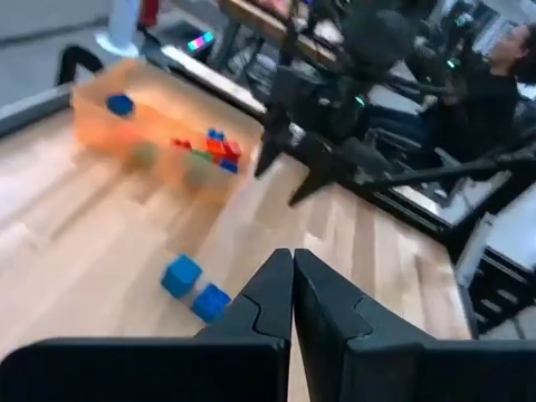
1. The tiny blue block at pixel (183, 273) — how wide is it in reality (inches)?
1.6 inches
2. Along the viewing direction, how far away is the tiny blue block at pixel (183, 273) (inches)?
15.2 inches
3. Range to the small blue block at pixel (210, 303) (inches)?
15.1 inches
